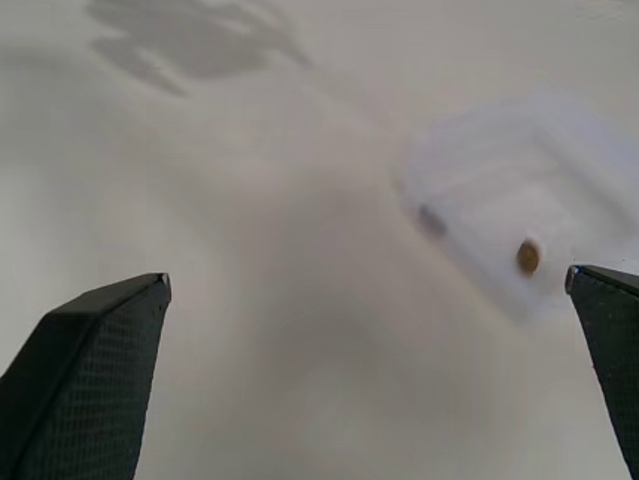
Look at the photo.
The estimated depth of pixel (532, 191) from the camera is 0.316 metres.
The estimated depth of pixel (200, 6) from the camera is 0.396 metres.
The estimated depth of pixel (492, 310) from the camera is 0.250 metres.
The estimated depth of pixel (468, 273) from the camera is 0.266 metres.
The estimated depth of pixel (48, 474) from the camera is 0.060 metres.
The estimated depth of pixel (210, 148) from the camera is 0.301 metres.
